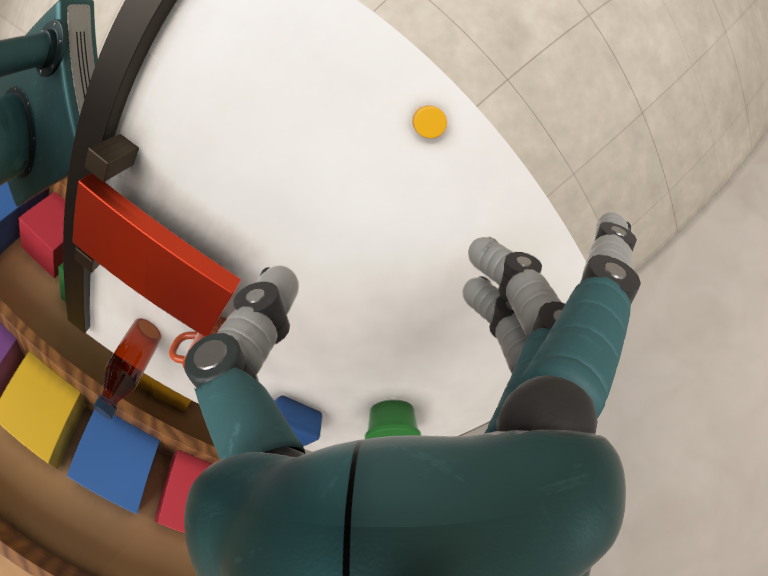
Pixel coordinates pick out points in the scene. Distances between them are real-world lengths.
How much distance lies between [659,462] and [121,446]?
1.90 metres

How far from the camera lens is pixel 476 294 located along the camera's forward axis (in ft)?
0.46

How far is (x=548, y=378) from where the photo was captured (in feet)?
0.15

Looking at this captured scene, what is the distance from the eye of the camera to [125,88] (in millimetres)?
170

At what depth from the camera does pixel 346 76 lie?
20.3cm

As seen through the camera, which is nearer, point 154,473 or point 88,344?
point 154,473

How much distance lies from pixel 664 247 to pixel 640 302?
40.4 centimetres

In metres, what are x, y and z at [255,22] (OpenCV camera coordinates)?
(-0.105, -0.216, 0.165)

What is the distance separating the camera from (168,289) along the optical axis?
0.26 meters

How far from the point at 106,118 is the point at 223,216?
0.17 metres

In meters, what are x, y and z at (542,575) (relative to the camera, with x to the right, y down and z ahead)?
(0.017, 0.031, 0.019)

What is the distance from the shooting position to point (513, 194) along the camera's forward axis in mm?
269

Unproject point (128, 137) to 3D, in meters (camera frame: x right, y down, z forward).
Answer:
(-0.265, -0.156, 0.209)

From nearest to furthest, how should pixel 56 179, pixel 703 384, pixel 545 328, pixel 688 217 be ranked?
pixel 545 328 → pixel 56 179 → pixel 703 384 → pixel 688 217

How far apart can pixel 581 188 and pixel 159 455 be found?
1.80 meters

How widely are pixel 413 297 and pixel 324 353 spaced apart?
0.15m

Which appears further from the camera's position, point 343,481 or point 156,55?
point 156,55

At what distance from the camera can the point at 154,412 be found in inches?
25.02

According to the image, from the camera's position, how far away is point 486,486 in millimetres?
28

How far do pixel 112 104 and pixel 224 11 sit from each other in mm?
139

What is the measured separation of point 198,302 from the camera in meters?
0.27

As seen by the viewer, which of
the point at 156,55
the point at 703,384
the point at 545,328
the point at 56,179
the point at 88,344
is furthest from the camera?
the point at 703,384

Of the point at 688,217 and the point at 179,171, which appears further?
the point at 688,217
